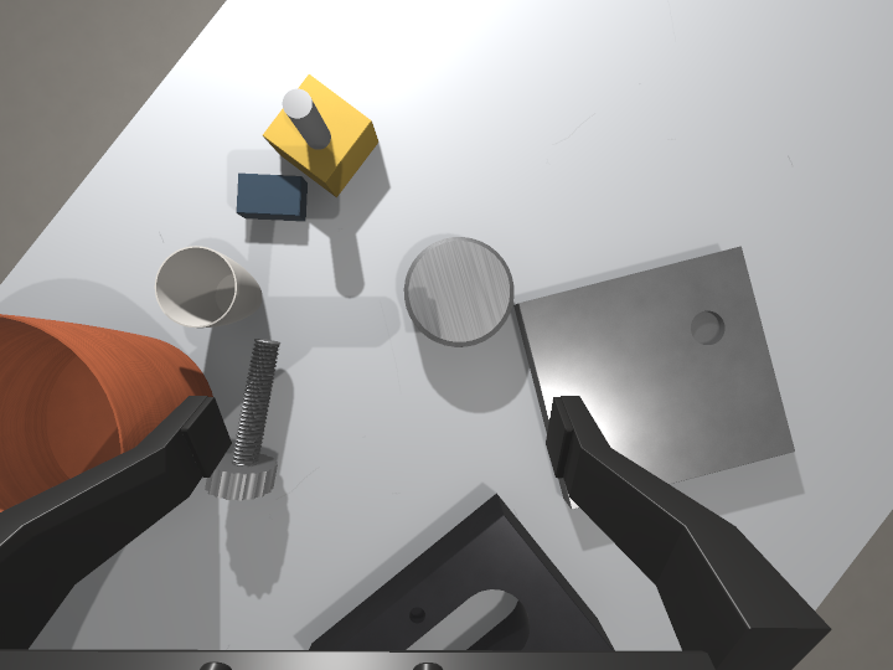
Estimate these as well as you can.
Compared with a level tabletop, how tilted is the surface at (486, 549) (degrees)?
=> 0°
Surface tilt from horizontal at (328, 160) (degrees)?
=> 0°
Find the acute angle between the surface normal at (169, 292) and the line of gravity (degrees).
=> 86°
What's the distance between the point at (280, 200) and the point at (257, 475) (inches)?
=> 8.5 inches
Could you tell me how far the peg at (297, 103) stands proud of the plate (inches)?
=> 1.7 inches
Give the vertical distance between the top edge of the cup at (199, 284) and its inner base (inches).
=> 2.2 inches
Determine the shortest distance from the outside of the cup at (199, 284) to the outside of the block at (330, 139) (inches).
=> 3.5 inches
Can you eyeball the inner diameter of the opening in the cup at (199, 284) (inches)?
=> 2.1 inches
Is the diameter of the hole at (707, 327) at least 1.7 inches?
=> No
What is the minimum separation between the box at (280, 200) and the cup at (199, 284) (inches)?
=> 1.7 inches
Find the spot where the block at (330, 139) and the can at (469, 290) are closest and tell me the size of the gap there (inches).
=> 3.5 inches
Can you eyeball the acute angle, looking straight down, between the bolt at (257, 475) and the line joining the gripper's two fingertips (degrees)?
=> 80°
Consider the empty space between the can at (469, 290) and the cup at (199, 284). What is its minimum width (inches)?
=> 4.5 inches
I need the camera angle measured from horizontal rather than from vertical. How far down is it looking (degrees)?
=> 89°
